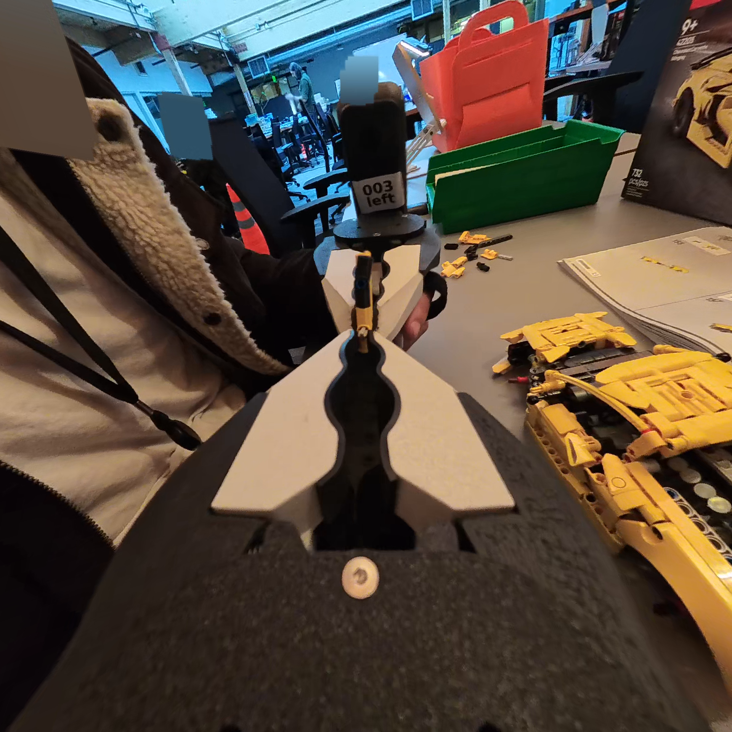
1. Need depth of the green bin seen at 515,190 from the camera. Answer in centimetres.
~52.9 cm.
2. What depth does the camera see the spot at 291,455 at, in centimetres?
~7.5 cm.
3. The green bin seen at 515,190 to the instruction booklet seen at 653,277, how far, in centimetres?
~27.7 cm.
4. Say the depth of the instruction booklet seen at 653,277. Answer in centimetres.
~35.2 cm.
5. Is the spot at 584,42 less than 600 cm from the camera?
Yep.
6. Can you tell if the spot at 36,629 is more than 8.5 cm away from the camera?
Yep.
